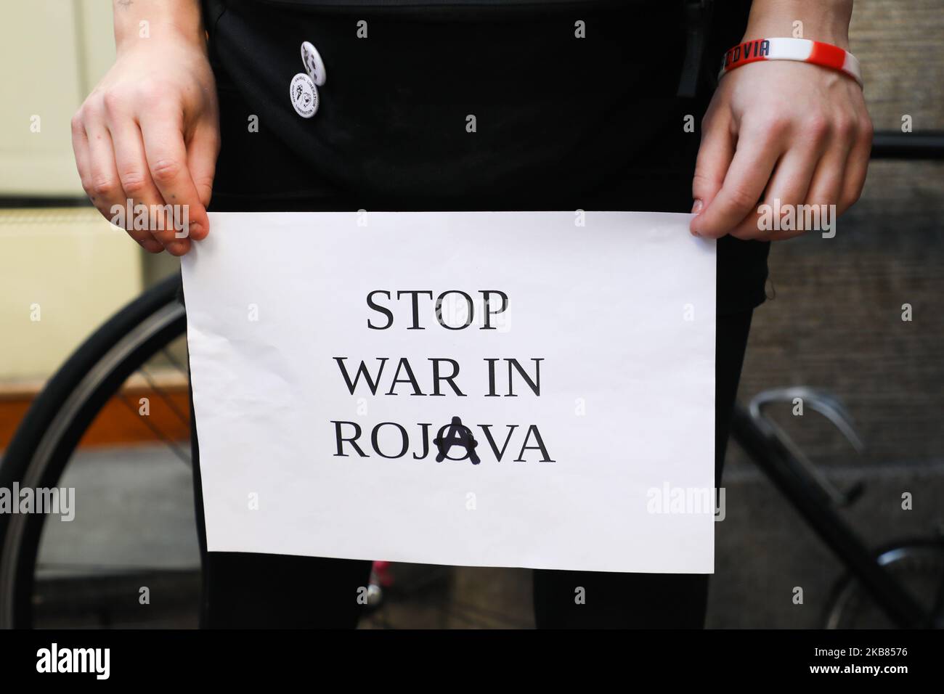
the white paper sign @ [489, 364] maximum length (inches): 11.8
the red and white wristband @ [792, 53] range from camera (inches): 26.2
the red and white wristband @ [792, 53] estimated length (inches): 2.6
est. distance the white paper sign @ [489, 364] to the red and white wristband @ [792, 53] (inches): 9.2
